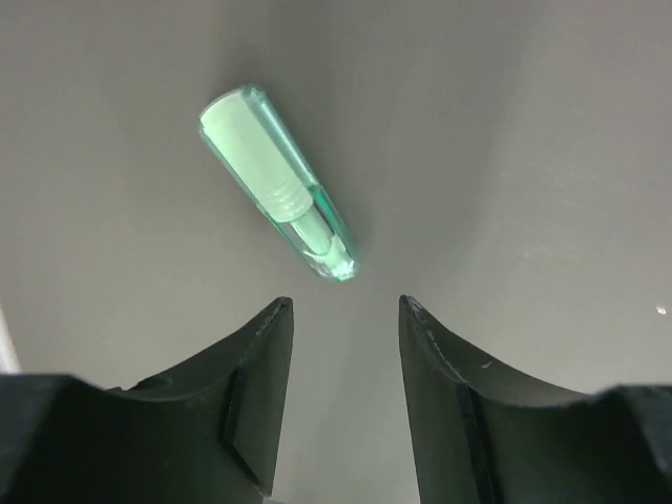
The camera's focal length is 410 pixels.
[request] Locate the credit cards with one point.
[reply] no credit cards visible
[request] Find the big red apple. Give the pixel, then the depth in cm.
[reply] no big red apple visible
[request] Would the gripper still be short of the translucent green marker at <277, 185> after advancing 2 cm in the direction it points?
[reply] yes
